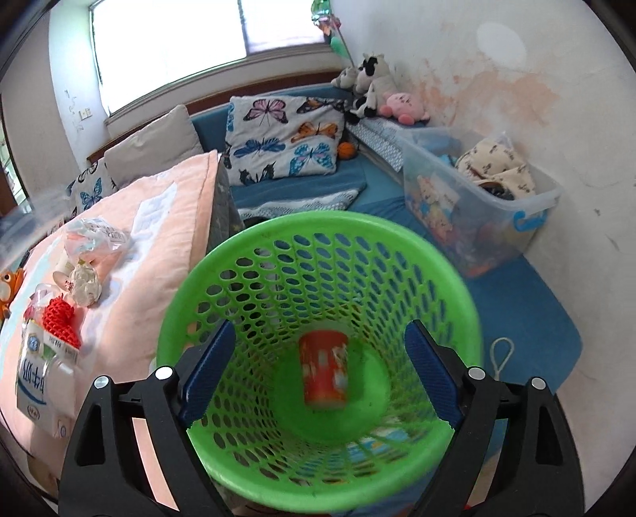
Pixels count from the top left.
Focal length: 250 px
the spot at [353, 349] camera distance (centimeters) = 37.8
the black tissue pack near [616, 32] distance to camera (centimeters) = Not in the image
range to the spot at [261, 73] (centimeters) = 147.5
